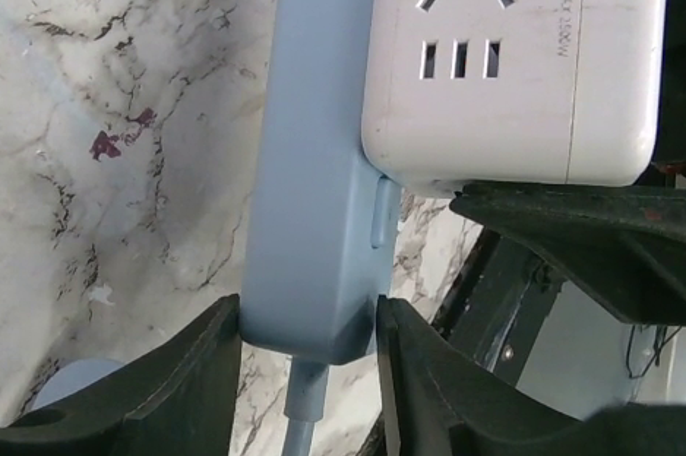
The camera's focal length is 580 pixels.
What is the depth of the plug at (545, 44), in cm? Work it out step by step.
Real span ≈ 5.6 cm
Endpoints: (370, 44), (661, 44)
Span in the image = 661 - 370 = 291 px
Depth = focal length * real span / span in the image = 580 * 5.6 / 291 = 11.2 cm
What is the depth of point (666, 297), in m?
0.158
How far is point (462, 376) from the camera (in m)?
0.093
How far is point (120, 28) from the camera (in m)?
0.173
